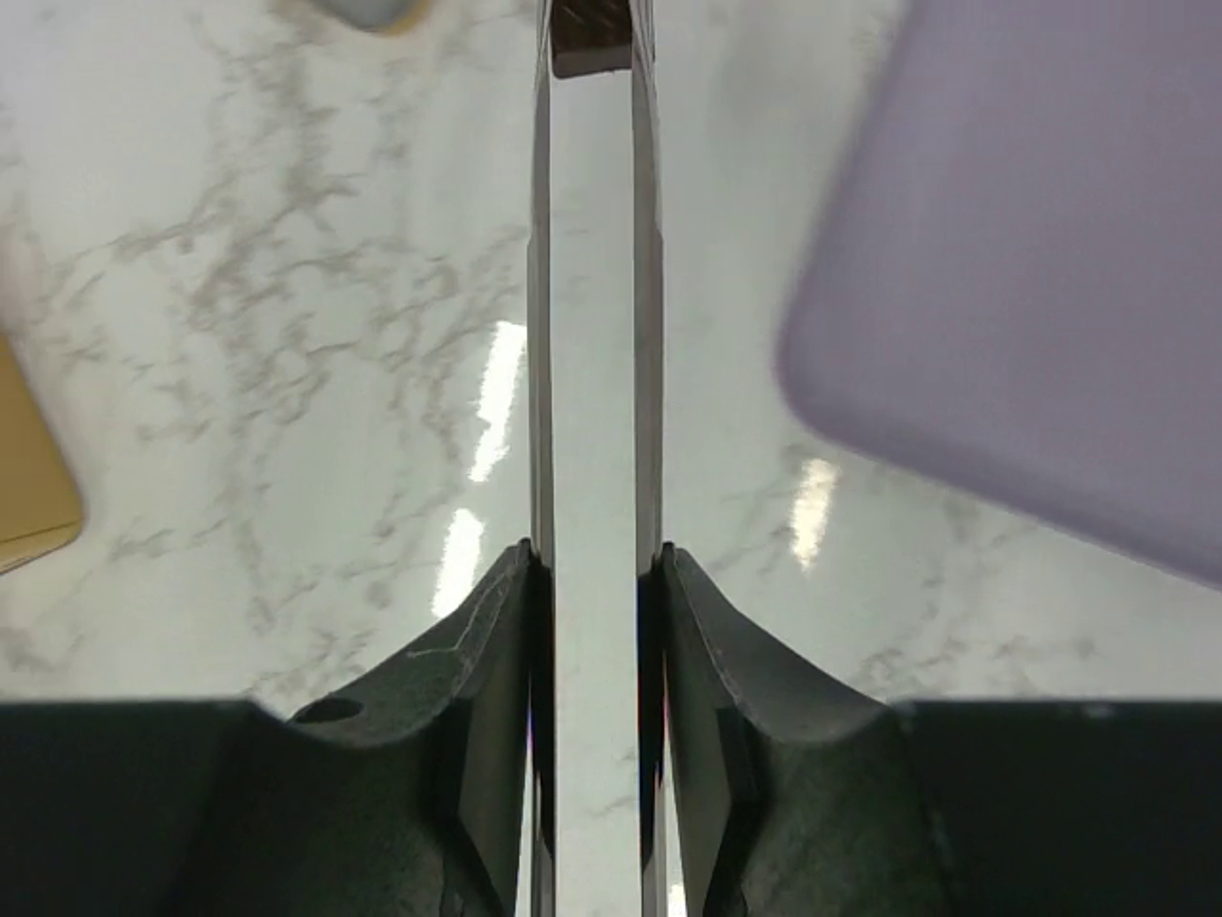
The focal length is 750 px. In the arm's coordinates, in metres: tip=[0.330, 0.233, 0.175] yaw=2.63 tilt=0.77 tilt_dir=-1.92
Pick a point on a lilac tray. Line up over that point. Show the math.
Lilac tray: at (1003, 329)
Going straight down, the gripper lands at: (666, 468)
Offset right in the picture ≈ 0.127 m
Offset up in the picture ≈ 0.053 m
Picture right, in the arm's axes = (cos(yaw), sin(yaw)) = (cos(2.63), sin(2.63)) = (-0.872, 0.490)
Picture up, in the arm's axes = (-sin(yaw), cos(yaw)) = (-0.490, -0.872)
Move = offset right × picture right + offset up × picture up = 0.127 × (-0.872, 0.490) + 0.053 × (-0.490, -0.872) = (-0.137, 0.016) m
Target = tip + move = (0.330, 0.233) + (-0.137, 0.016) = (0.193, 0.249) m
Distance to move = √((-0.137)² + 0.016²) = 0.138 m
Lined up before moving (within 0.02 m)? 0.138 ≥ 0.02, so no
